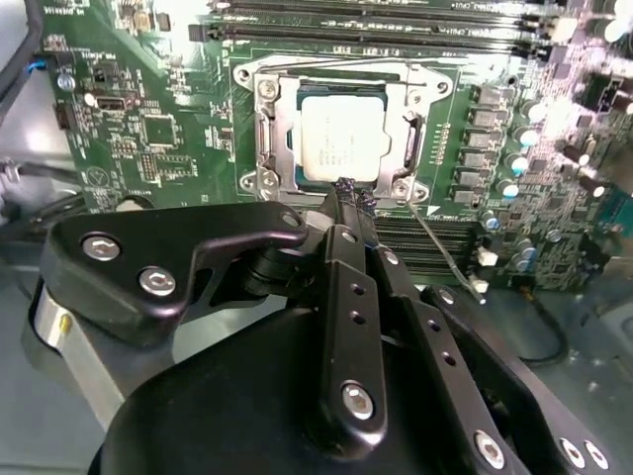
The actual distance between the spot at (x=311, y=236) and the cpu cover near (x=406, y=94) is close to 10.0 centimetres.
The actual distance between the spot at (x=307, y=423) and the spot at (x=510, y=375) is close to 5.7 centimetres.
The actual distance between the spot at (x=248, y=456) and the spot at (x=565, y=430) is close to 6.7 centimetres.
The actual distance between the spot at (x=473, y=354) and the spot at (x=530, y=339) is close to 13.7 centimetres.
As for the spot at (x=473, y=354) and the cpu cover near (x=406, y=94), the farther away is the cpu cover near (x=406, y=94).
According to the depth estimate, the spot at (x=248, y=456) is 5.5 centimetres from the camera.
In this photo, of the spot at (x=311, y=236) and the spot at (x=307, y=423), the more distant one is the spot at (x=311, y=236).
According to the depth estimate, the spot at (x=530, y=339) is 21.2 centimetres from the camera.
